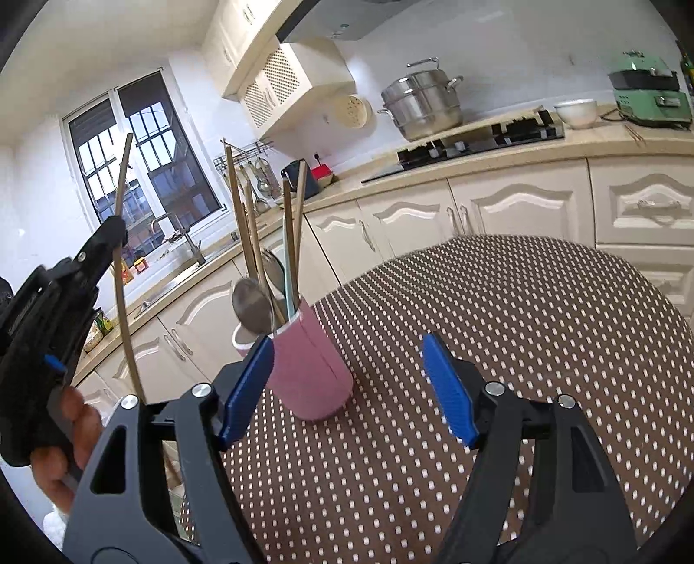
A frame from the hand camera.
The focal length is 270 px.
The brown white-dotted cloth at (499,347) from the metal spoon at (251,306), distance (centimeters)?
about 21.4 cm
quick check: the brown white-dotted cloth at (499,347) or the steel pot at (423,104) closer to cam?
the brown white-dotted cloth
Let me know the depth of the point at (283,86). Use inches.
about 47.3 in
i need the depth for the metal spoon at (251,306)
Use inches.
about 6.8 in
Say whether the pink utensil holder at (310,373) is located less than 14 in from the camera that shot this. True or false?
true
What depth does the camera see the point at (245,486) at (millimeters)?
about 178 mm
